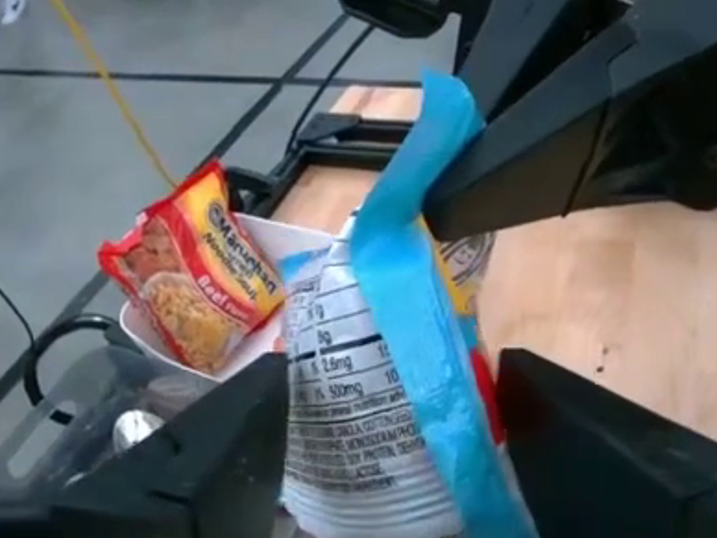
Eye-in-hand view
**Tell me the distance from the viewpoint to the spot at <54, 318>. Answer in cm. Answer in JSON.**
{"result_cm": 185}

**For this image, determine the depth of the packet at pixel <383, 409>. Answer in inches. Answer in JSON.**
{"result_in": 4}

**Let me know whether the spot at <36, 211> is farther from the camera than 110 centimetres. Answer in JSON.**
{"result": true}

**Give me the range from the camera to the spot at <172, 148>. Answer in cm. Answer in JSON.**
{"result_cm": 253}

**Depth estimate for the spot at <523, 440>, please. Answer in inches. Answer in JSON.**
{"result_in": 4}

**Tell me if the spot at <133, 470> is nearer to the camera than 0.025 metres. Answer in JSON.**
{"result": false}

